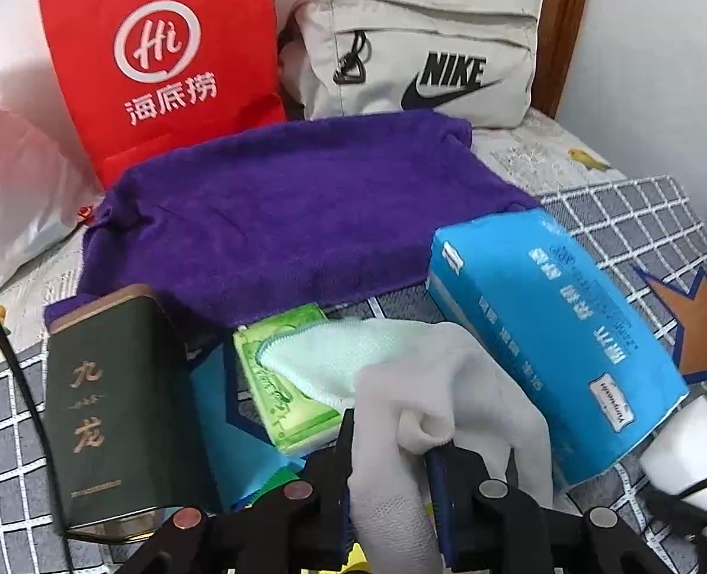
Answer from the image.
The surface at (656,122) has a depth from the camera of 39.4 cm.
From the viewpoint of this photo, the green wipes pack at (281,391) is 17.3 cm away.
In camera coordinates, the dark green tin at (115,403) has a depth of 13.1 cm.
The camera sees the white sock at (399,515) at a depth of 7.4 cm.
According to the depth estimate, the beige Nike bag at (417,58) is 33.6 cm from the camera.
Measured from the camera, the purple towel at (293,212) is 29.3 cm away.
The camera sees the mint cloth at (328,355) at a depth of 13.6 cm.
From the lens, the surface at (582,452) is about 12.1 cm away.
